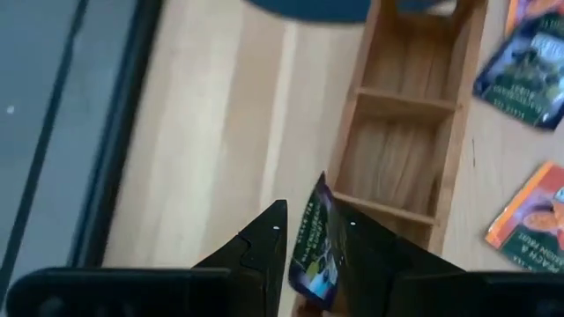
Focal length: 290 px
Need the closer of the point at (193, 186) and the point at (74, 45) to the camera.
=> The point at (193, 186).
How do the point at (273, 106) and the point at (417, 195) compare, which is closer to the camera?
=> The point at (417, 195).
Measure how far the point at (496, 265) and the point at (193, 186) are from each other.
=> Around 25.2 centimeters.
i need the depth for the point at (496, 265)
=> Around 20.4 centimeters.
